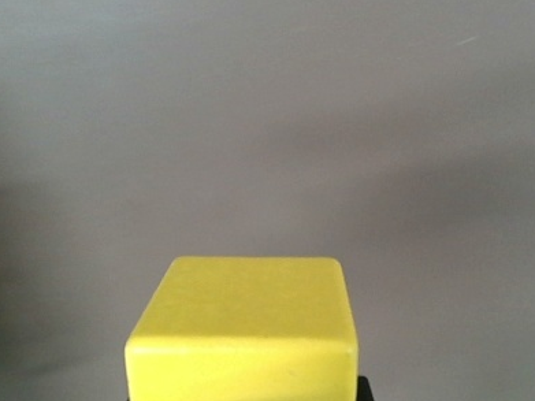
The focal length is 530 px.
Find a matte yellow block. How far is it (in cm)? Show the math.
Position in the image: (242, 344)
Edges: (129, 390), (355, 390)
Apparent size = 355 - 129 = 226 px
Physical size ≈ 4.8 cm
Depth = focal length × physical size / apparent size = 530 × 4.8 / 226 = 11.3 cm
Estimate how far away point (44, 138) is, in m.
0.419
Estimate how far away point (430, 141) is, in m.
0.435
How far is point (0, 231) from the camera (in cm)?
44.1
